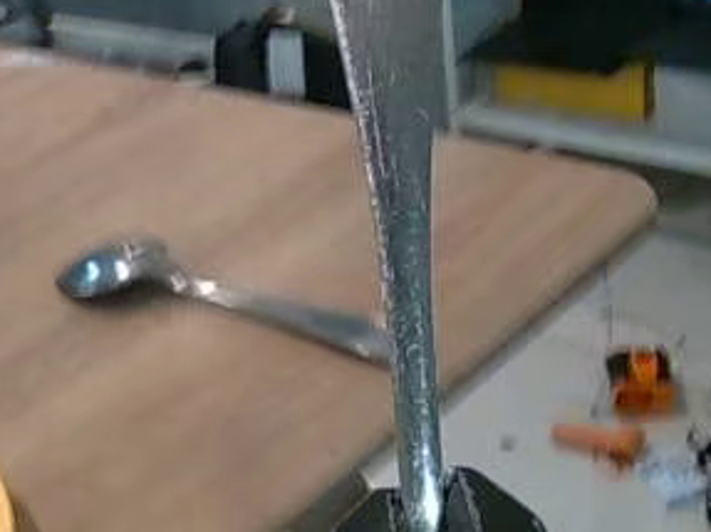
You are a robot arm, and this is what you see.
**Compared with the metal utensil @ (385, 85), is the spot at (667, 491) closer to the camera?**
No

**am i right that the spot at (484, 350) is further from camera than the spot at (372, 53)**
Yes

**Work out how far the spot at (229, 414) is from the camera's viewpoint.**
12.6 in

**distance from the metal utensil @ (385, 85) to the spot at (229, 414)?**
8.7 in

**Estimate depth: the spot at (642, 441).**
46.3 in

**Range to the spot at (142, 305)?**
15.5 in

